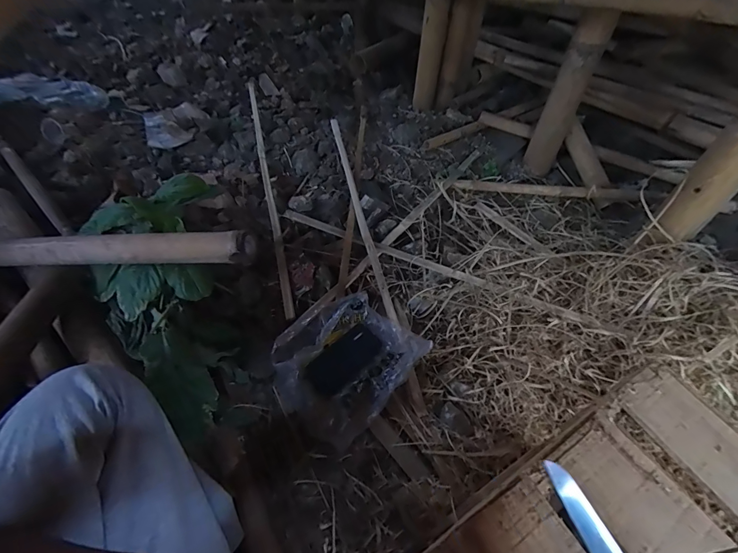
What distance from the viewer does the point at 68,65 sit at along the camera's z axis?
1.681m

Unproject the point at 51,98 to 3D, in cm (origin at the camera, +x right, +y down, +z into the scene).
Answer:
(-107.7, -60.5, 125.9)

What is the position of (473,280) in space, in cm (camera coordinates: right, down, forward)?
(26.1, 1.0, 92.7)

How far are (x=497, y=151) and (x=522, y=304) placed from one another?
2.245ft

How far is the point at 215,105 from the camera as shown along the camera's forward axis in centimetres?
146.8

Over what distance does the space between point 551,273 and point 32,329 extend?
43.11 inches

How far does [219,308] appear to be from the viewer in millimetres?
821

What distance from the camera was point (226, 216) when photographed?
41.87 inches

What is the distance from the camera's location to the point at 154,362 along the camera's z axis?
0.600m

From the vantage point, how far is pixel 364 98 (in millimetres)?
1468

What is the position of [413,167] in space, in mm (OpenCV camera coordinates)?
(152, -372, 1263)

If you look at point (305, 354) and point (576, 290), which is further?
point (576, 290)

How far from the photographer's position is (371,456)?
0.685 metres

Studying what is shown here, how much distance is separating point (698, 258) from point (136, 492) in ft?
3.610

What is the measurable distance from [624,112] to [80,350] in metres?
1.584

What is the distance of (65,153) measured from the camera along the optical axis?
1.143m

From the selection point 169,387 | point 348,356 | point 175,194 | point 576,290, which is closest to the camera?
point 169,387

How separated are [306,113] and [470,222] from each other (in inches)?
28.82

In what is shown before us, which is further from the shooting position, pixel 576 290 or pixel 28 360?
pixel 576 290

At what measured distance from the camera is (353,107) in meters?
1.427

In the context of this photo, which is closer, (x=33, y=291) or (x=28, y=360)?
(x=28, y=360)

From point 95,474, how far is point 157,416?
110mm

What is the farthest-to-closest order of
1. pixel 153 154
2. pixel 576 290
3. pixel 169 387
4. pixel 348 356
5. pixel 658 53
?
pixel 658 53 → pixel 153 154 → pixel 576 290 → pixel 348 356 → pixel 169 387
